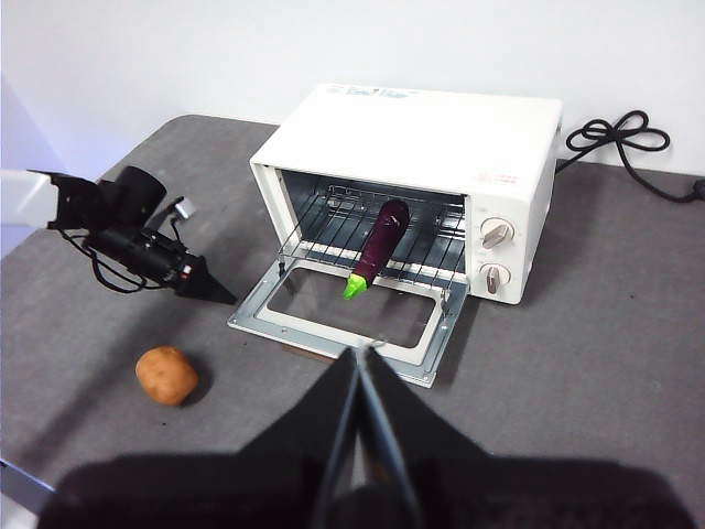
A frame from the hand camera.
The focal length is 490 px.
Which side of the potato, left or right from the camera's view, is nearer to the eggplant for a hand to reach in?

right

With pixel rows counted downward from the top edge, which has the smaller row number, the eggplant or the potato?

the eggplant

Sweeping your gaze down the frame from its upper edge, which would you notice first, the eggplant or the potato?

the eggplant

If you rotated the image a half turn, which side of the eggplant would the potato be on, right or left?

right

